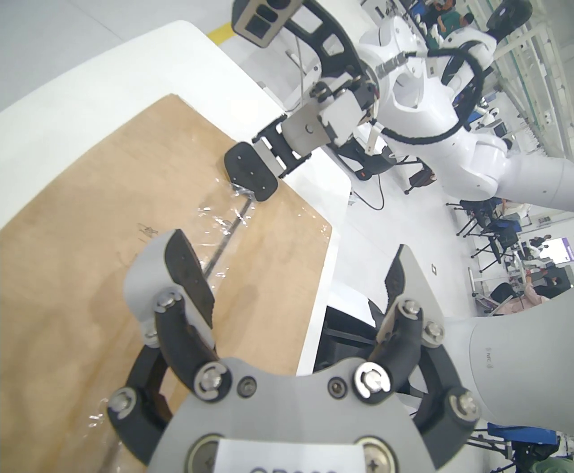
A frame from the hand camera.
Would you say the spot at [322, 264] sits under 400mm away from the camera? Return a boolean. true
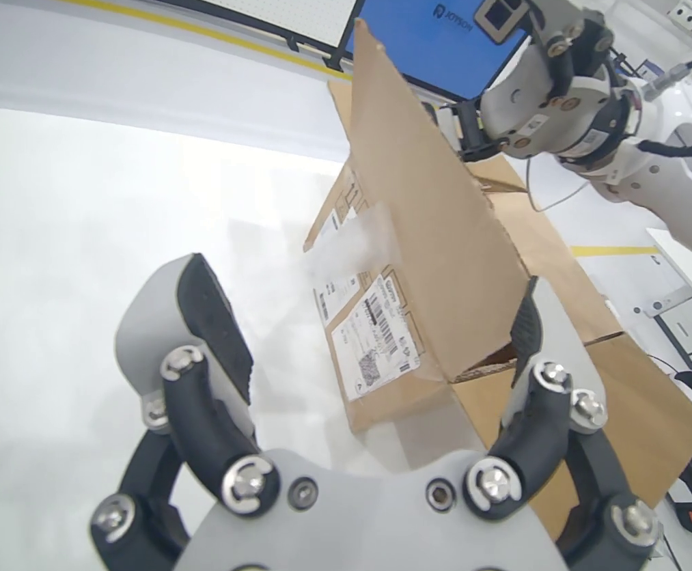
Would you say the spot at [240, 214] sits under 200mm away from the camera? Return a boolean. false
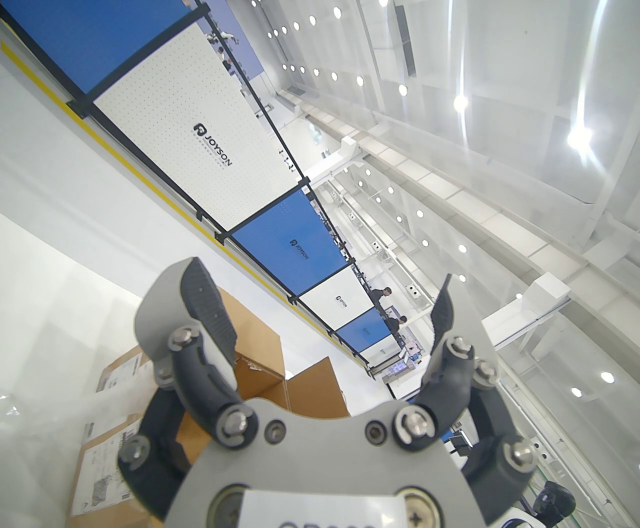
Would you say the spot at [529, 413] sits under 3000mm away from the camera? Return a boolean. false
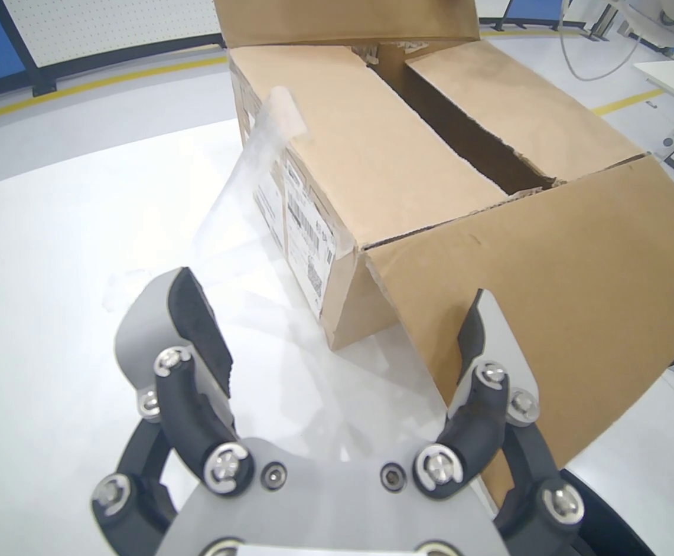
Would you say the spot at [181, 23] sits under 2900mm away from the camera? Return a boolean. true
